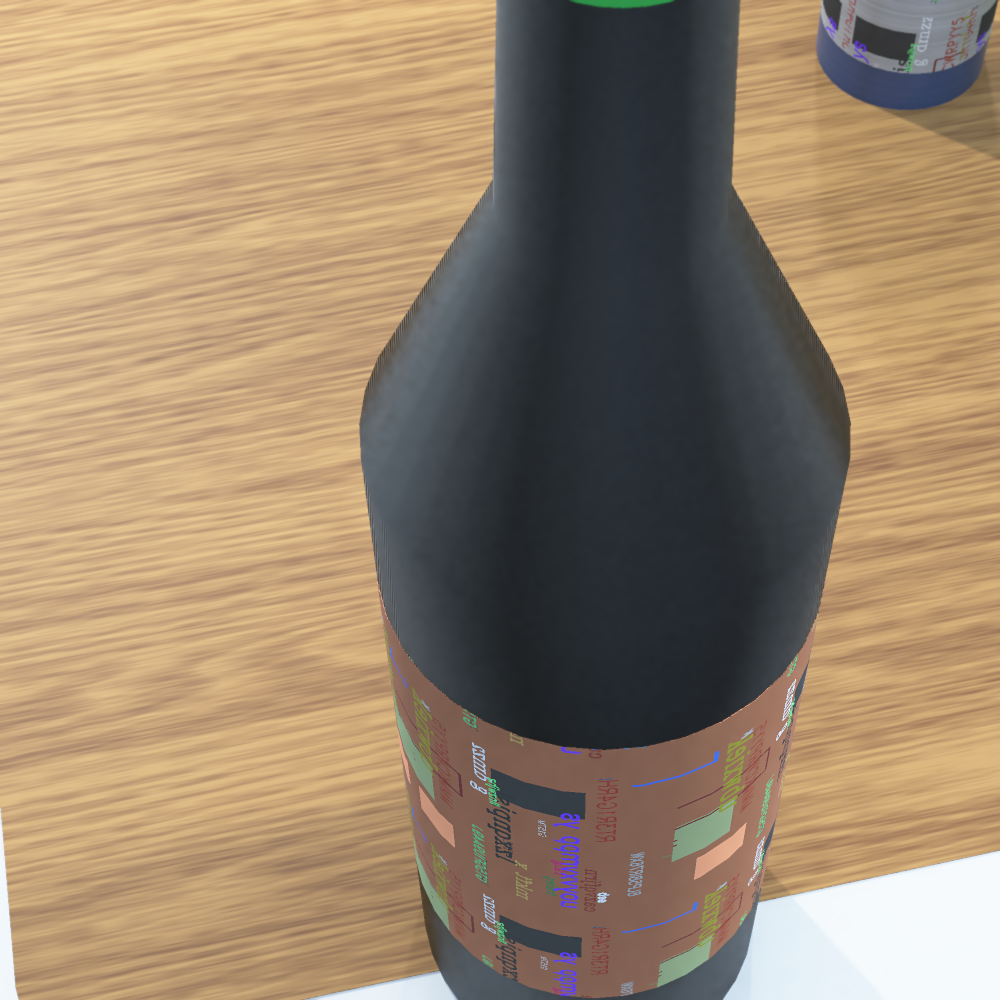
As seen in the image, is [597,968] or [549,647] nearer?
[549,647]

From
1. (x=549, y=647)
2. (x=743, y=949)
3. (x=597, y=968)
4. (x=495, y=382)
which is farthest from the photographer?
(x=743, y=949)

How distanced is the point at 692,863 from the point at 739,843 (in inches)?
0.51

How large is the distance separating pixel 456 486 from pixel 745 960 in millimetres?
210

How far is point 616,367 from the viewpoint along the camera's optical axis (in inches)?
10.61

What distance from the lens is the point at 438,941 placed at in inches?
17.34

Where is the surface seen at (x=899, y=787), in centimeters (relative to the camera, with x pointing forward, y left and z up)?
(48.3, -9.5, -6.8)

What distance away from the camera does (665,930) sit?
1.280ft

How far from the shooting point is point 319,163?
600 mm

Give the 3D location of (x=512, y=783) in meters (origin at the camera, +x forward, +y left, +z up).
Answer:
(0.340, -0.002, -0.047)

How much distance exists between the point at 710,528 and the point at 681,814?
79 millimetres

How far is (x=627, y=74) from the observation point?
0.767ft

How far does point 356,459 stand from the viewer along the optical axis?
21.26 inches

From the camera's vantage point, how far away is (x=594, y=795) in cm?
33.7

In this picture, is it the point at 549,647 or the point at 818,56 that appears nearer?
the point at 549,647

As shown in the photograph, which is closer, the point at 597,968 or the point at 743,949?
the point at 597,968

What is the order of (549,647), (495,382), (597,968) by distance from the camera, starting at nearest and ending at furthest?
1. (495,382)
2. (549,647)
3. (597,968)

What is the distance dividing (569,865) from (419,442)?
0.102 metres

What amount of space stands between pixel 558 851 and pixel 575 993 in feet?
0.224

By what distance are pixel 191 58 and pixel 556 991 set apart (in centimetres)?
33.6

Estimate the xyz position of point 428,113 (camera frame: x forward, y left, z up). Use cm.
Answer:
(61.1, 2.2, 11.6)

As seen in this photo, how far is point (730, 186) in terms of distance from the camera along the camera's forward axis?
0.869 feet

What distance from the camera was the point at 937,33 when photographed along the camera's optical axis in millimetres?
582
